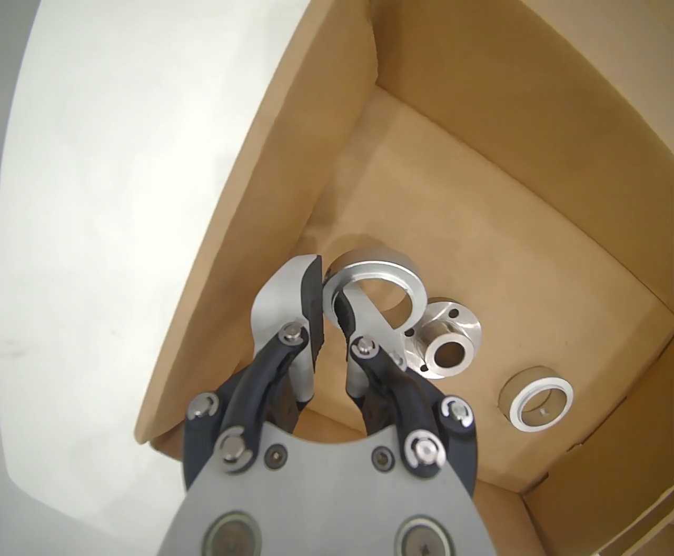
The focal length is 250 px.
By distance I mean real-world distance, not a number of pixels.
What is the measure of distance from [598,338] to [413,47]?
22.5 cm

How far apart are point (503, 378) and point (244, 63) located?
259 millimetres

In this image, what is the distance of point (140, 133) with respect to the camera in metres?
0.138

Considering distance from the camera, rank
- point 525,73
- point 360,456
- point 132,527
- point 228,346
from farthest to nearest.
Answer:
point 132,527 → point 228,346 → point 525,73 → point 360,456

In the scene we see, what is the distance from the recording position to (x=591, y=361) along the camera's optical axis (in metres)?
0.174

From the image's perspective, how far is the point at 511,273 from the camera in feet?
0.511

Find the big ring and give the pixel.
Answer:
(367, 268)

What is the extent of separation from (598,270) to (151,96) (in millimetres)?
297

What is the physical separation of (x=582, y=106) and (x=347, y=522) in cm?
15.3

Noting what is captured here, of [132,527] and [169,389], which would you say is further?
[132,527]

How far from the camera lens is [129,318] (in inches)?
6.69

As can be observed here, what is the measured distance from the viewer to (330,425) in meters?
0.183

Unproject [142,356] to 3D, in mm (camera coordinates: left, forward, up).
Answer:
(135, 177, -55)

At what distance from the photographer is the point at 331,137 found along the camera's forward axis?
115 mm

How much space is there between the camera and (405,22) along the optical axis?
0.294 feet

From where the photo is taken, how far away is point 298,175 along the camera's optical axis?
0.105m

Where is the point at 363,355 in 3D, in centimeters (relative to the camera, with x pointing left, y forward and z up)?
(-1.2, 8.4, -2.5)

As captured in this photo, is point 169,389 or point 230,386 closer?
point 230,386
